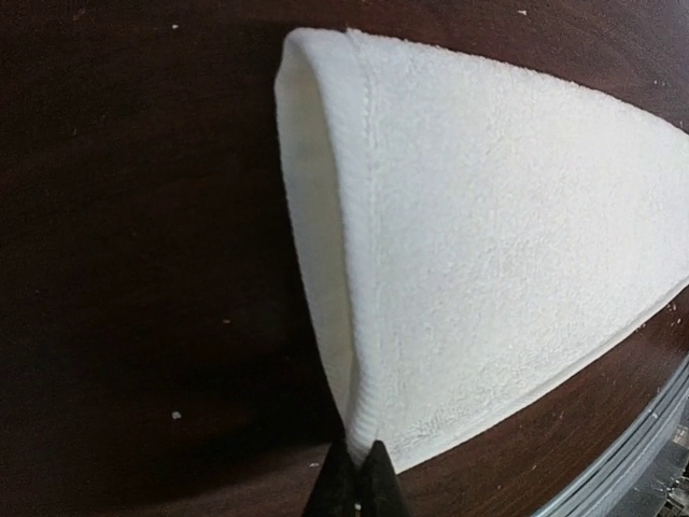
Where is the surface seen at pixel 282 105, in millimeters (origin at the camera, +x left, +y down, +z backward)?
(18, -43, -87)

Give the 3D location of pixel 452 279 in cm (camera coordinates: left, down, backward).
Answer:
(-3.2, 0.3, -11.5)

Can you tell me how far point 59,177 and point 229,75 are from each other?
51 millimetres

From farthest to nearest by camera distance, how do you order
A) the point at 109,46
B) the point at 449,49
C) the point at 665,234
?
the point at 665,234 → the point at 449,49 → the point at 109,46

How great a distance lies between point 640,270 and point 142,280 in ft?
0.824

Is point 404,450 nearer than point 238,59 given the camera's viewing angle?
No

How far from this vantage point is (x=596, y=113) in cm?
13.8

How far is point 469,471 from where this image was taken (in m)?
0.143

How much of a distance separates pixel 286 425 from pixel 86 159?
0.308 feet

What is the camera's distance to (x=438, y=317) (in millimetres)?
115

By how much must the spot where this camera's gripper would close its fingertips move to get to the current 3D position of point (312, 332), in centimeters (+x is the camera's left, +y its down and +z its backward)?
(1.3, -3.5, -0.9)

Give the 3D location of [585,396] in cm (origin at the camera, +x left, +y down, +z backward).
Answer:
(-13.8, 7.6, -17.7)

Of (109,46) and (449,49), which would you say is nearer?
(109,46)

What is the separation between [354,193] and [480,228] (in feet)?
0.157

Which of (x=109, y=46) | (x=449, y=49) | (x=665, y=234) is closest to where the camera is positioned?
(x=109, y=46)

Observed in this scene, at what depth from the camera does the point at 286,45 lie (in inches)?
3.32

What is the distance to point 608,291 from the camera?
163mm

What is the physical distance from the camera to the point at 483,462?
0.146m

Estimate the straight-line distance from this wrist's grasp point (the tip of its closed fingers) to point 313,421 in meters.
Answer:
0.020

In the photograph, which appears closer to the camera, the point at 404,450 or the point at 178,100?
the point at 178,100

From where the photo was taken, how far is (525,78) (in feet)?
0.384

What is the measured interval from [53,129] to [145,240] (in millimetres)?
40

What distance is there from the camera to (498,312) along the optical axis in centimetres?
12.7

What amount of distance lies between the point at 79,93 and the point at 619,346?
28.5 centimetres

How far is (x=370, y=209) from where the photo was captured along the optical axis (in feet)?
0.327

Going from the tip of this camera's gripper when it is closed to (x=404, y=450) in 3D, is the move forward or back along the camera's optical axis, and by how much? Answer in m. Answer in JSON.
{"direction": "forward", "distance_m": 0.026}

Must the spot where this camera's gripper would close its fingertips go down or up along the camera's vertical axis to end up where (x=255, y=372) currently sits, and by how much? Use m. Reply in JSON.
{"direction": "up", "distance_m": 0.024}
